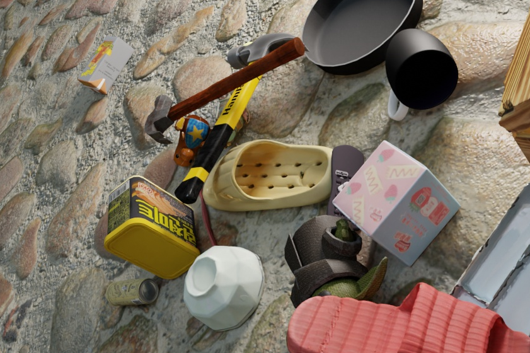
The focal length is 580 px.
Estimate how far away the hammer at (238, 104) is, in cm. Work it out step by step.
Opposite edges: (298, 37), (178, 199)
Real size across the line of sight: about 30.1 cm
Size in pixels = sqrt((298 - 178)^2 + (199 - 37)^2) = 202 px
Distance = focal length * real size / size in pixels = 580 * 30.1 / 202 = 86.4 cm
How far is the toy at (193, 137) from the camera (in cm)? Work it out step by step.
Opposite edges: (199, 116), (176, 164)
Real size across the line of sight: about 9.1 cm
Size in pixels = sqrt((199 - 176)^2 + (164 - 116)^2) = 53 px
Distance = focal length * real size / size in pixels = 580 * 9.1 / 53 = 99.6 cm
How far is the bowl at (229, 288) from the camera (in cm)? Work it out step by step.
Opposite edges: (223, 245), (223, 331)
Real size across the line of sight: about 11.4 cm
Size in pixels = 331 - 245 = 86 px
Distance = focal length * real size / size in pixels = 580 * 11.4 / 86 = 76.9 cm
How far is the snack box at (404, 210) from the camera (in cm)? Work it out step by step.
Opposite edges: (358, 169), (436, 236)
Real size across the line of sight: about 11.6 cm
Size in pixels = sqrt((436 - 358)^2 + (236 - 169)^2) = 103 px
Distance = focal length * real size / size in pixels = 580 * 11.6 / 103 = 65.3 cm
